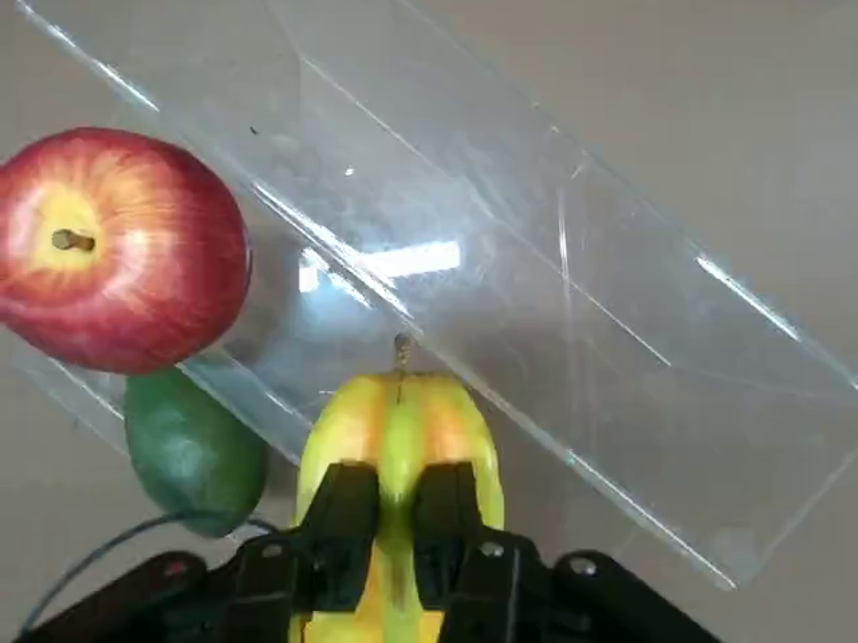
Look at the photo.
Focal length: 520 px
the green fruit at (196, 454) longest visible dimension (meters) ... 0.079
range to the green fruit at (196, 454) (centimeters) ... 22.6
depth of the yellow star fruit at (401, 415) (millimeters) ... 148
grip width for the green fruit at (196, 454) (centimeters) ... 5.1
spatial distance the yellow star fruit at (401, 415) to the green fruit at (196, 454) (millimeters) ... 127
